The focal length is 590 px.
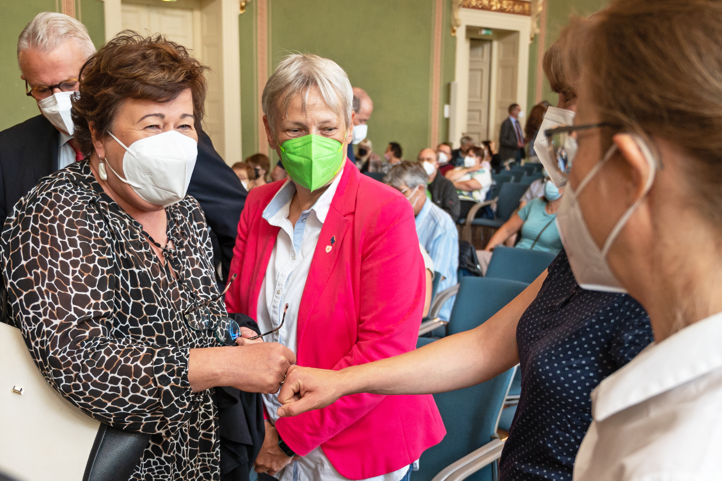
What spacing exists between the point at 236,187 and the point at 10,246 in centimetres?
90

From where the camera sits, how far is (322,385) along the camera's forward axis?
1.16m

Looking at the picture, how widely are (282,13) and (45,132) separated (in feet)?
23.5

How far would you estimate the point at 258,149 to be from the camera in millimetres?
8352

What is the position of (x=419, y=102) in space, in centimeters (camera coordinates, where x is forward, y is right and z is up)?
(1025, 101, 239)

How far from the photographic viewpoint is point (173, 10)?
25.2 ft

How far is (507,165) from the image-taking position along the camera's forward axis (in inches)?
424

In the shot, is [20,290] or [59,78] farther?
[59,78]

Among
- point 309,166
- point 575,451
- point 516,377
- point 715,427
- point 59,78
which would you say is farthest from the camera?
point 516,377

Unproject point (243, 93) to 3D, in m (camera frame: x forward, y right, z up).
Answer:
(8.16, -1.62, 2.02)

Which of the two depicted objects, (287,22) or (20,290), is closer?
(20,290)

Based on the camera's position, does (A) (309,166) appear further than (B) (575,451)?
Yes

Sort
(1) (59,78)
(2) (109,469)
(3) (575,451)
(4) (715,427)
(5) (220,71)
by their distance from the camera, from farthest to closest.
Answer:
(5) (220,71), (1) (59,78), (2) (109,469), (3) (575,451), (4) (715,427)

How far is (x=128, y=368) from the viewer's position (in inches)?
44.0

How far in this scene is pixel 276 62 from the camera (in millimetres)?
8375

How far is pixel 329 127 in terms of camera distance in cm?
152

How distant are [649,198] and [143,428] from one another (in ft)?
3.32

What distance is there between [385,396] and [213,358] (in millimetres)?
447

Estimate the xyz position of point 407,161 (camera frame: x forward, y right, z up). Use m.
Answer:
(4.18, 0.33, 0.55)

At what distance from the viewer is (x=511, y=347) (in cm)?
118

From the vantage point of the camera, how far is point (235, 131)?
809cm

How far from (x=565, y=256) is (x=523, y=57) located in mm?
11416

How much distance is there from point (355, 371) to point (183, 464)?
0.48m
